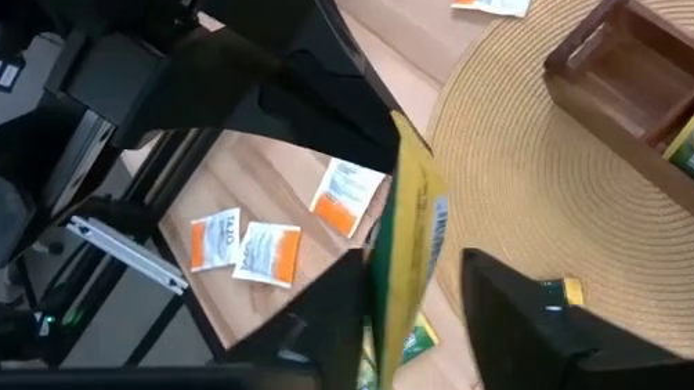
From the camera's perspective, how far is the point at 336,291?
82 mm

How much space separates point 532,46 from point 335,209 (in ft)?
0.79

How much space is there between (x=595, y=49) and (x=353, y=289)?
0.31 meters

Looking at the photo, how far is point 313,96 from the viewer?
0.408ft

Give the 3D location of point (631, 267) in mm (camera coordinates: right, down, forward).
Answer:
(204, 52, 308)

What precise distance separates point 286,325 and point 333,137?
66 mm

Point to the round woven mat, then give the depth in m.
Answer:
(563, 187), 0.344 m

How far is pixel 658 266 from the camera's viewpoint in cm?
29.9

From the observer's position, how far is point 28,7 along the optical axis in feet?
0.33

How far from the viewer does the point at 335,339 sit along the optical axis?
0.222ft

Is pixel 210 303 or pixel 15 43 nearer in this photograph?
pixel 15 43

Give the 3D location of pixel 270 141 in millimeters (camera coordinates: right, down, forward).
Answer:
(-89, -63, 538)

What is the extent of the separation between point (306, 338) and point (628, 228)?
326 millimetres

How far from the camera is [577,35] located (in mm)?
300

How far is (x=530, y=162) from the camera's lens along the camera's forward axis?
36.2 centimetres

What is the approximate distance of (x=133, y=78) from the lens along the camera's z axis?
0.11 metres

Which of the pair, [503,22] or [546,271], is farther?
[503,22]

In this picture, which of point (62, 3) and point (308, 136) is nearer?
point (62, 3)
